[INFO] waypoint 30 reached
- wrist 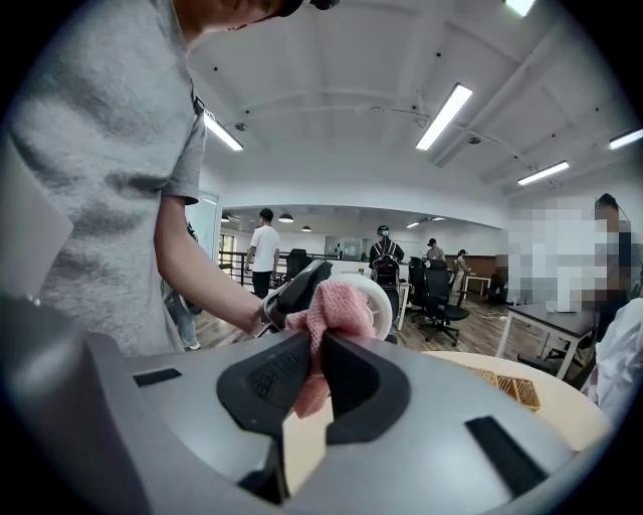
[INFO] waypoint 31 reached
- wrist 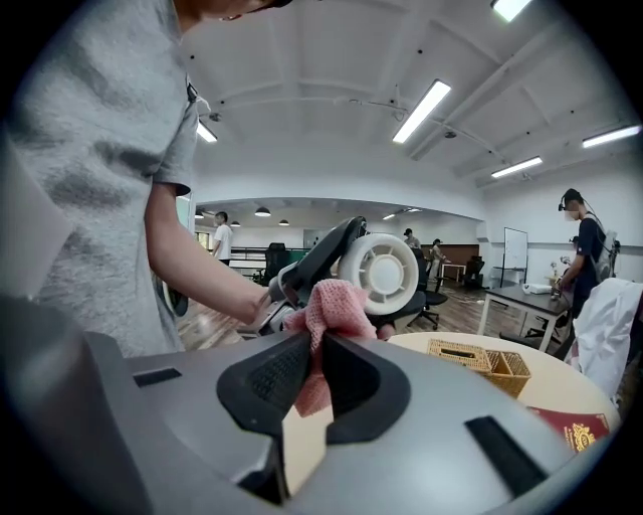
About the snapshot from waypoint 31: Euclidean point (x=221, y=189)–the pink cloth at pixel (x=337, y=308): 13.7 ft
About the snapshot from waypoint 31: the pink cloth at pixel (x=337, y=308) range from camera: 0.3 ft
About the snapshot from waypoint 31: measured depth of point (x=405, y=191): 10.5 ft
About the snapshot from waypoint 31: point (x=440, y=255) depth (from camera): 13.3 ft
